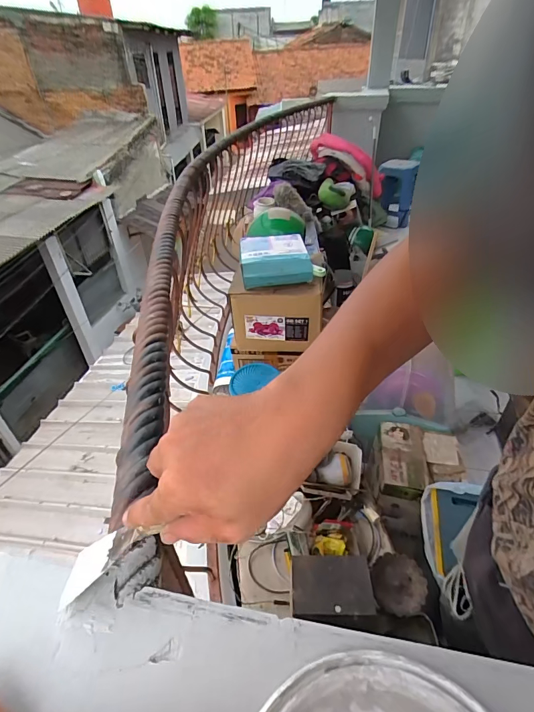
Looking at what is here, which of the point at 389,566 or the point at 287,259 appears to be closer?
the point at 389,566

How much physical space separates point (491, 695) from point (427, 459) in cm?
101.8

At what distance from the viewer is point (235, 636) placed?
0.27 metres

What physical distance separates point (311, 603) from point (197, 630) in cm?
44.6

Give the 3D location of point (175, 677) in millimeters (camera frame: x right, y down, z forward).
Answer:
(-60, 210, 250)

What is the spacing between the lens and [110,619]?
27.6 centimetres

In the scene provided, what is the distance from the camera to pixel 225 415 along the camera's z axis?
8.92 inches

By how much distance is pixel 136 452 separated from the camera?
0.40 m

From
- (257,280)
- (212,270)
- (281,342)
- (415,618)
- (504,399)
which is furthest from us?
(212,270)

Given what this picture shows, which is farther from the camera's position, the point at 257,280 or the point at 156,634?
the point at 257,280

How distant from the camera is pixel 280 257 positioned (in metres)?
1.13

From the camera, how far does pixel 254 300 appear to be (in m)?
1.15

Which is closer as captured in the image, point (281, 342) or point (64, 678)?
point (64, 678)

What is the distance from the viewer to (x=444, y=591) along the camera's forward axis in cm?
72.9

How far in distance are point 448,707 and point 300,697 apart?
0.09 meters

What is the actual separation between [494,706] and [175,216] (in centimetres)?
105.2

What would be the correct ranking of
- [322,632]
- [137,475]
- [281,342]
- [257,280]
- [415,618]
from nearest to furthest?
[322,632], [137,475], [415,618], [257,280], [281,342]

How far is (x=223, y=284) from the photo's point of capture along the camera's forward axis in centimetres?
212.0

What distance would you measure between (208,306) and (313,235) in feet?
2.23

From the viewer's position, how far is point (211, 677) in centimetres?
24.9

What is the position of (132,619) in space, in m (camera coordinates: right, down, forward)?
(-0.097, 0.190, 0.275)

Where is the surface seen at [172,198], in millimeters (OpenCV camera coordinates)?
(-273, -458, 1110)
